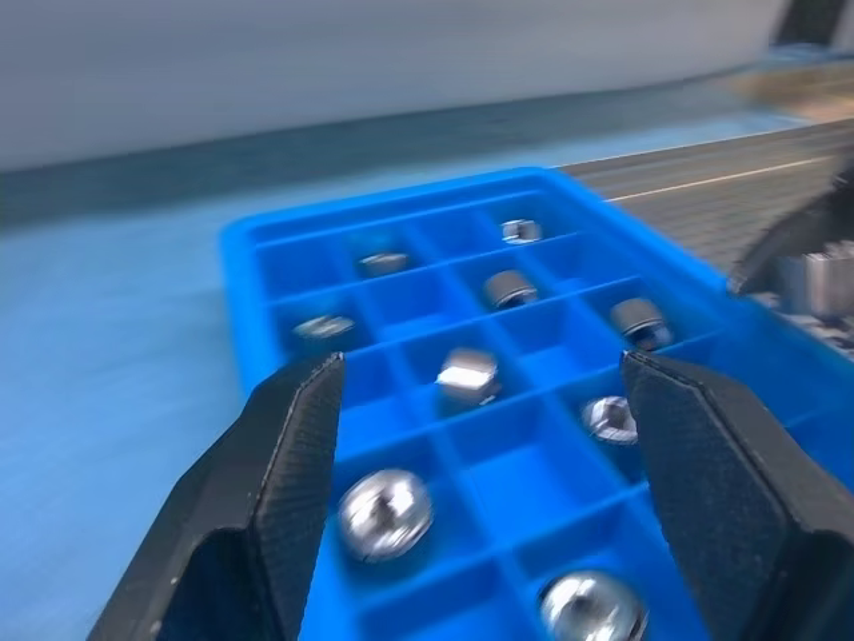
straight-line distance the shiny toothed roller seen at 387,510 to the blue tray seen at 538,504:
6 centimeters
sensor-to-blue tray distance:
21 centimeters
the shiny toothed roller seen at 387,510 real width:
3 centimeters
